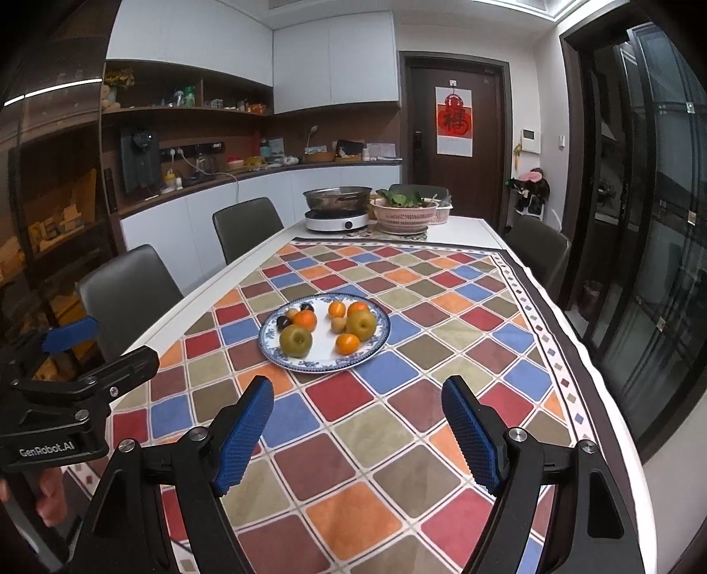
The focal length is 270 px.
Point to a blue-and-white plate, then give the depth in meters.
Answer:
(380, 345), 0.396 meters

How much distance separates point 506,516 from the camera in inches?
1.71

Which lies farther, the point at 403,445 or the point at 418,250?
the point at 418,250

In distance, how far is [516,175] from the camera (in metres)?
1.877

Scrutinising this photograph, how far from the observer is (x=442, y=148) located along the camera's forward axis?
2.066 m

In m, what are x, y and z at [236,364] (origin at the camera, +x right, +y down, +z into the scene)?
(-0.187, 0.093, 0.385)

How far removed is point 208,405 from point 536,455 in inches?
14.56

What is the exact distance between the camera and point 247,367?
37.8 centimetres

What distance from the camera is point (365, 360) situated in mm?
369

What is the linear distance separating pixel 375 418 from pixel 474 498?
0.489 ft

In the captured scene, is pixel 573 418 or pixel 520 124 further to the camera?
pixel 520 124

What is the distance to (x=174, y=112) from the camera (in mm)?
986

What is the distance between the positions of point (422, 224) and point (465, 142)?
1.773 m

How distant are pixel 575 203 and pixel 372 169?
1533 mm

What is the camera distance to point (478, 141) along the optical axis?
195.5 centimetres

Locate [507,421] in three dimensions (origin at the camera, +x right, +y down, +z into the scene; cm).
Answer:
(18.3, 14.4, 27.6)

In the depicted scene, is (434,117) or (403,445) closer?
(403,445)

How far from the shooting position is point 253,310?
0.522m
